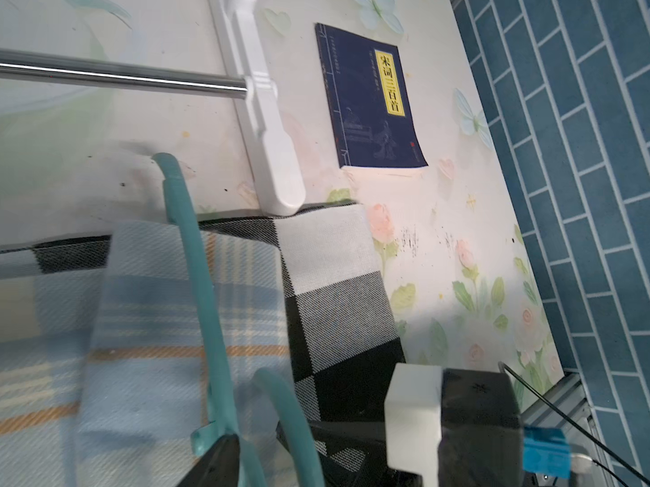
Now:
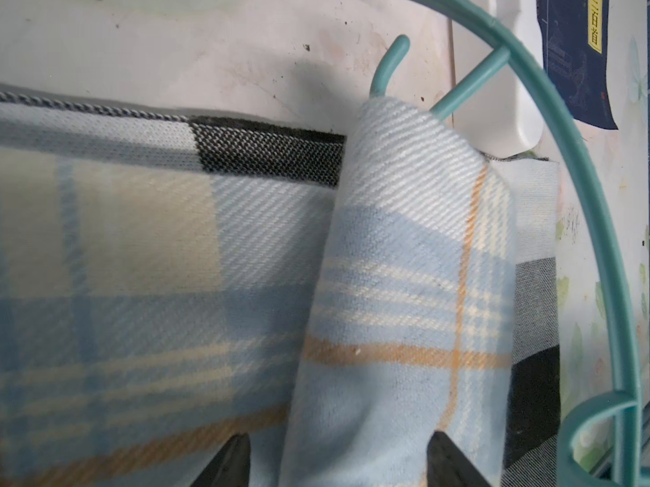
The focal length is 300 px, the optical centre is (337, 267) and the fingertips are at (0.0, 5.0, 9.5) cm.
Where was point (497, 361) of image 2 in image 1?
[254, 350]
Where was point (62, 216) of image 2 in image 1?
out of view
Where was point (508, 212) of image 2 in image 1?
[254, 256]
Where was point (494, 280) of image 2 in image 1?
[241, 299]
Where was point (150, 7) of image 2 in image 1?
[11, 192]
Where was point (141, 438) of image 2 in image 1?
out of view
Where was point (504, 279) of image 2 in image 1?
[254, 297]
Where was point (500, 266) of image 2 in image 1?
[247, 289]
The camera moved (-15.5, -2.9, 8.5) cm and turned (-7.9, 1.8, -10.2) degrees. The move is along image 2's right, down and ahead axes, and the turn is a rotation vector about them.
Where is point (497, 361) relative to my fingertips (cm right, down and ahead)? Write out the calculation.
In image 1: (254, 350)
Lens distortion: small
Without the rotation = (254, 350) rotated by (7.9, -1.8, 10.2) degrees = (236, 291)
Disparity in x = 236 - 497 = -261 px
Pixels from centre = 236 - 337 = -101 px
Depth = (focal length * move right - pixels from centre * move ahead) / disparity = (300 * (-15.5) - (-101) * 8.5) / (-261) = (-4650 - (-858.5)) / (-261) = -3791.5 / (-261) = 14.5 cm
Right of the camera: about 7.7 cm
Down from the camera: about 4.3 cm
Offset = (right, down, depth) - fingertips = (7.7, 4.3, 14.5) - (0.0, 5.0, 9.5) = (7.7, -0.7, 5.0) cm
Would the fingertips close on that exact spot? no
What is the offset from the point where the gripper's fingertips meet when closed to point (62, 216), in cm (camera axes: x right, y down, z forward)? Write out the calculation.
In image 1: out of view, so can't triangulate
Depth: about 8.7 cm
Right of the camera = (x - centre x) * depth / focal length = (62 - 337) * 8.7 / 300 = -8.0 cm
Down from the camera = (y - centre y) * depth / focal length = (216 - 267) * 8.7 / 300 = -1.5 cm
Offset = (right, down, depth) - fingertips = (-8.0, -1.5, 8.7) - (0.0, 5.0, 9.5) = (-8.0, -6.5, -0.8) cm
Would the fingertips close on that exact spot? no
